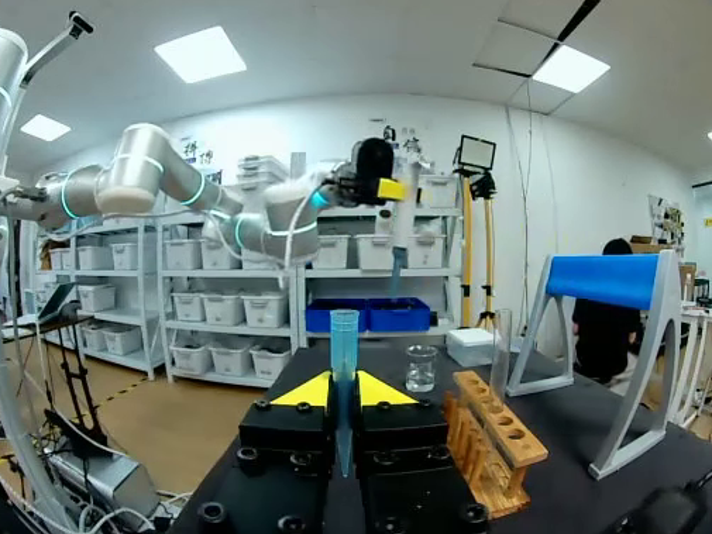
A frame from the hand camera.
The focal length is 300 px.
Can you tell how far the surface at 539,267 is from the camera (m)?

2.509 meters.

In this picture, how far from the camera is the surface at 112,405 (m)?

1.450 meters.

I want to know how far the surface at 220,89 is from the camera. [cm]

222.1 centimeters.

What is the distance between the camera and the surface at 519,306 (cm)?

250.7 centimeters.

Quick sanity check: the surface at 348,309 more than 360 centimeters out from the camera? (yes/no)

No.

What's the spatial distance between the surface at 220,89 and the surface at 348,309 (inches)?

91.8 inches.

